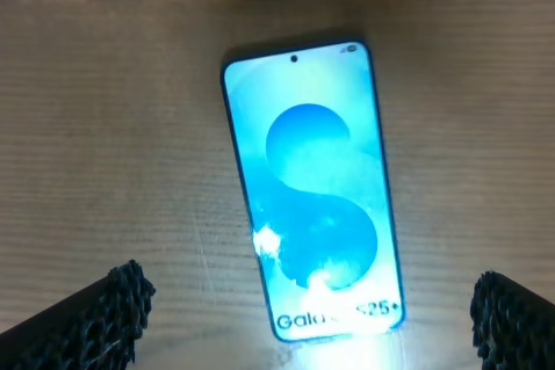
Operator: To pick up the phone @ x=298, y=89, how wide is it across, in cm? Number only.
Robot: 7.2
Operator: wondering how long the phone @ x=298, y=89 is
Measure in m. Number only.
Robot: 0.153
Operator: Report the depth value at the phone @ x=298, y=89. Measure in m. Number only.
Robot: 0.183
